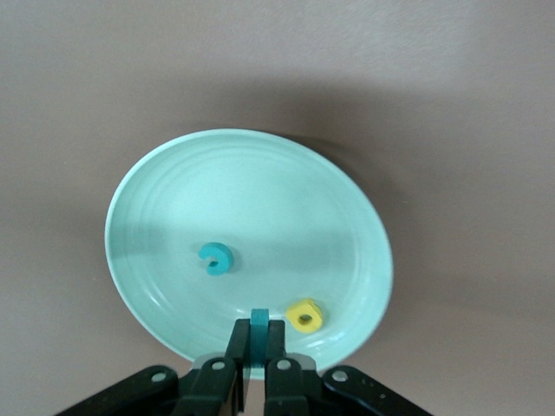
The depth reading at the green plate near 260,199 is 0.225 m.
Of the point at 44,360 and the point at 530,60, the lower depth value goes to the point at 530,60.
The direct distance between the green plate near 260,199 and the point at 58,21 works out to 0.163 m.
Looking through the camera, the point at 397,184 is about 0.213 m away.
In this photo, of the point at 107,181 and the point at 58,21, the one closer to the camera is the point at 58,21.
